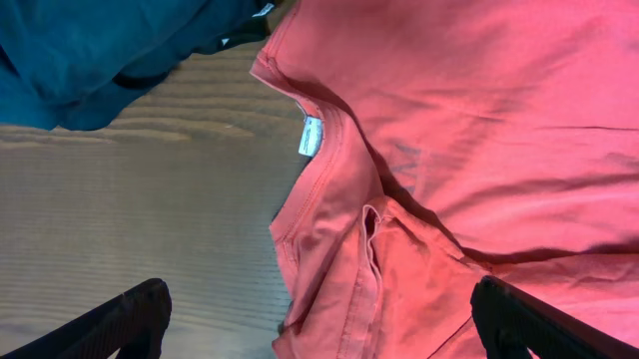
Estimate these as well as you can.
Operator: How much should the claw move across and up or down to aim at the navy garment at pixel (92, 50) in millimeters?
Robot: left 129 mm; up 58 mm
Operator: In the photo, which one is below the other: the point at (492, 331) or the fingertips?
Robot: the point at (492, 331)
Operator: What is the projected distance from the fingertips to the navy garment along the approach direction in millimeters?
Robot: ~123 mm
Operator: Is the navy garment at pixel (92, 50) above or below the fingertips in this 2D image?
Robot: above
